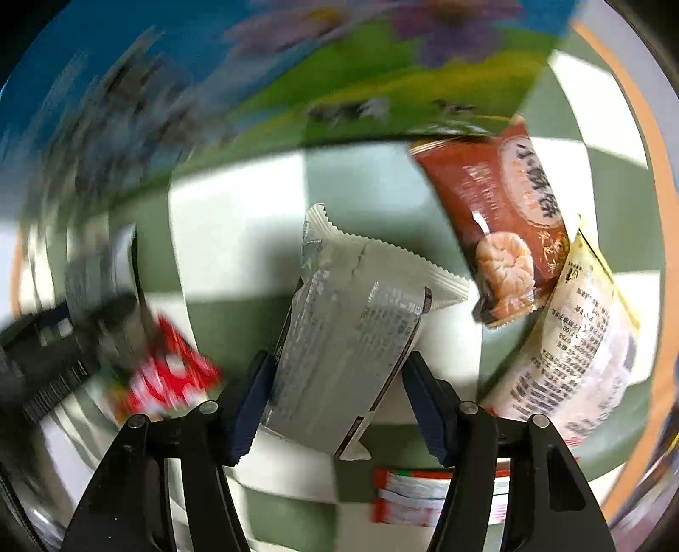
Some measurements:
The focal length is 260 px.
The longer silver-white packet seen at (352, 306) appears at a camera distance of 88 millimeters.
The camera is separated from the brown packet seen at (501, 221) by 96 millimeters.
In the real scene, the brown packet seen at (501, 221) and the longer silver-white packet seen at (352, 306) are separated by 75 millimeters, point to point.
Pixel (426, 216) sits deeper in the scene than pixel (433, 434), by 32 millimeters.
